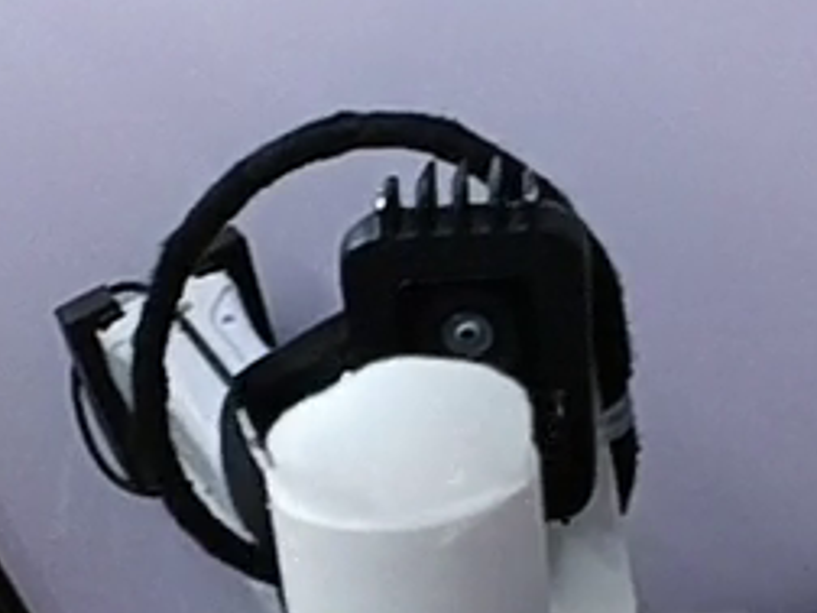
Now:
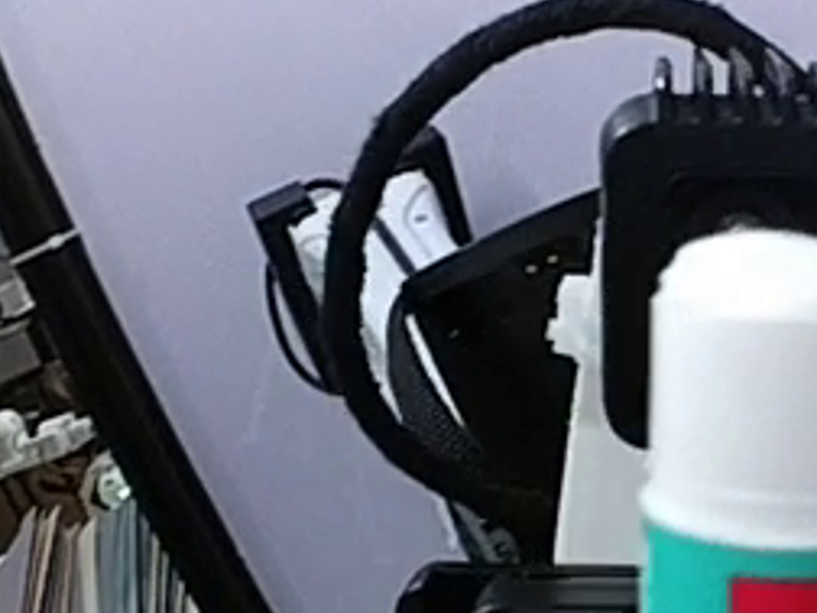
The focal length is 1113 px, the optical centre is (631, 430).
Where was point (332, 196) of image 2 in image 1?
[137, 300]
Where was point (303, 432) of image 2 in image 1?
[113, 525]
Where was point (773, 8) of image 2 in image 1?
[559, 85]
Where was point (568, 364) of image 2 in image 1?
hidden
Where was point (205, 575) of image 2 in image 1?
out of view
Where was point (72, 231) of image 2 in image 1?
out of view
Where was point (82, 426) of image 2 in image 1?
out of view
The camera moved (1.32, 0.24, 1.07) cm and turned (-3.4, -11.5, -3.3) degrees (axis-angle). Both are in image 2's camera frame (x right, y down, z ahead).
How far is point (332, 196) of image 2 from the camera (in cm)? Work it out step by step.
Same point in image 1: (137, 300)
Lens distortion: too large to triangulate
Depth by eye ≈ 44.8 cm
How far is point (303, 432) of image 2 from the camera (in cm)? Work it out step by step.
Same point in image 1: (113, 525)
Lens distortion: too large to triangulate
Depth by eye ≈ 60.4 cm
